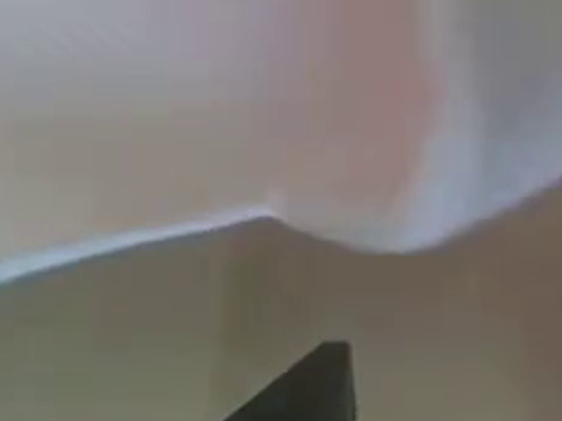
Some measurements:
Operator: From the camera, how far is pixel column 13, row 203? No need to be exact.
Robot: The depth is 12 cm.
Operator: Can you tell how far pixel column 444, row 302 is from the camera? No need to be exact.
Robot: Approximately 13 cm.
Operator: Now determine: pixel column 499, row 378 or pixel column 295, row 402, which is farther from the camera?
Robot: Pixel column 499, row 378 lies farther out.
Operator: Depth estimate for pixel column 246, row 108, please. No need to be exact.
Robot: That's 12 cm.
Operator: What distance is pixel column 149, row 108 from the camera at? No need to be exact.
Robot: Looks like 12 cm.
